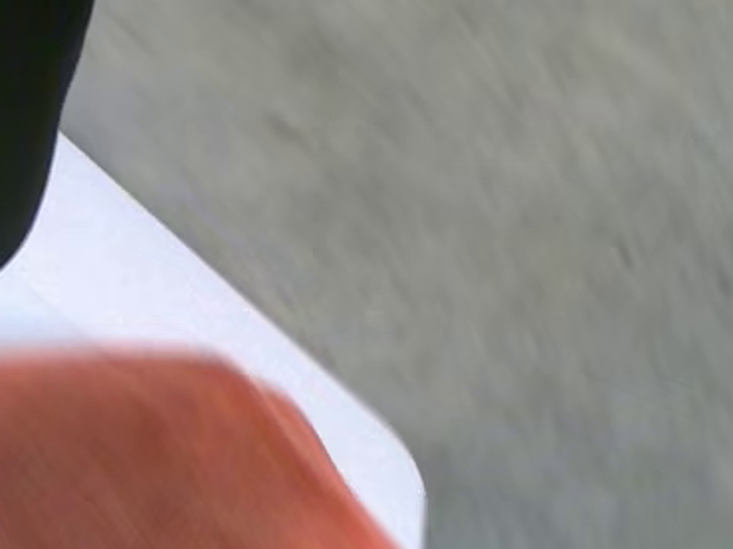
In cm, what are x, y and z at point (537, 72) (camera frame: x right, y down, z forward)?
(11.5, -13.5, 50.8)

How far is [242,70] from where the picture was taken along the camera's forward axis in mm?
530

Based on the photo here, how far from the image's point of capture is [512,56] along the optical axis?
1.663 feet

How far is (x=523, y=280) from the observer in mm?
547

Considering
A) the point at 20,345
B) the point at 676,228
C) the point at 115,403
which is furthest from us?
the point at 676,228

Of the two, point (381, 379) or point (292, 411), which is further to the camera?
point (381, 379)

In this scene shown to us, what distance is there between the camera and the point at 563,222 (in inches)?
20.97

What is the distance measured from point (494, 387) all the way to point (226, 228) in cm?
22.3

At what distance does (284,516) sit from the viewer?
0.291 meters

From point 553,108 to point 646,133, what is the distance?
0.066 meters

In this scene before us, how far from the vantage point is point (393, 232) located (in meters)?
0.549

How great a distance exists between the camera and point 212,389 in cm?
32.6

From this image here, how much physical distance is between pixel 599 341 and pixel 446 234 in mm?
134

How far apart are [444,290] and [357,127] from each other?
5.10 inches

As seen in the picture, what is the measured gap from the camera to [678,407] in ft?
1.832

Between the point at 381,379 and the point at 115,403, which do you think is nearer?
the point at 115,403

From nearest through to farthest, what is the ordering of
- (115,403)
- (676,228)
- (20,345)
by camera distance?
1. (115,403)
2. (20,345)
3. (676,228)

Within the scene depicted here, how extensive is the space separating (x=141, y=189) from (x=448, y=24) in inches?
9.55

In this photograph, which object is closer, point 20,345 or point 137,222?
point 20,345

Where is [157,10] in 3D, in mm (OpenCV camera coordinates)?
(-140, -178, 526)

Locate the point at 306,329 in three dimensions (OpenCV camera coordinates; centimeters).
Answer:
(-4.2, 3.9, 57.5)

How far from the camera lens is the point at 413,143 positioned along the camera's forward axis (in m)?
0.530

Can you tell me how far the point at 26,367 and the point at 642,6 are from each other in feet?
1.398
